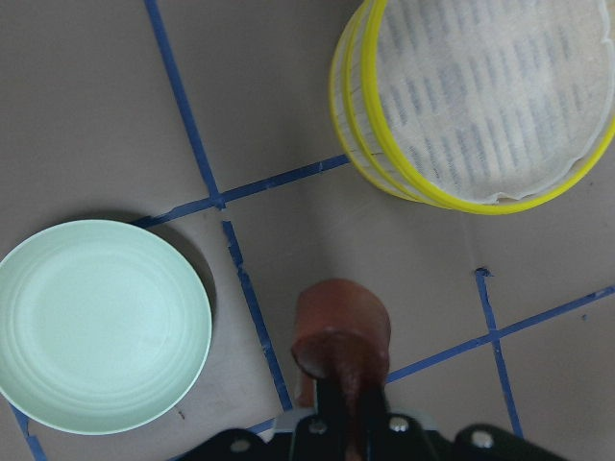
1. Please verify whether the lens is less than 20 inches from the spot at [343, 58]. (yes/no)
yes
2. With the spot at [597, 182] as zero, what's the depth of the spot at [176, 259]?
about -3.2 inches
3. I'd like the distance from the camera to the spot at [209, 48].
about 15.9 inches
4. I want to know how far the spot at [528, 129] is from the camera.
about 14.7 inches
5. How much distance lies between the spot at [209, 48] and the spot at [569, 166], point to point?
about 12.9 inches
